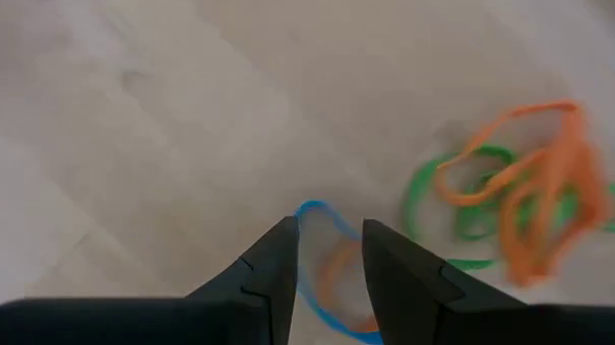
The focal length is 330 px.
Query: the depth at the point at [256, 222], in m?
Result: about 0.140 m
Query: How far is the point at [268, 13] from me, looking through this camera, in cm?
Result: about 14.5 cm
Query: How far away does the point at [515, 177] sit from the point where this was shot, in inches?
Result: about 5.5 in
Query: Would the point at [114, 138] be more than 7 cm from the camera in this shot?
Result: yes
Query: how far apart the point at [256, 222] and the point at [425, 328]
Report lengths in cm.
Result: about 8.8 cm
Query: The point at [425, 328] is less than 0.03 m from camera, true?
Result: no
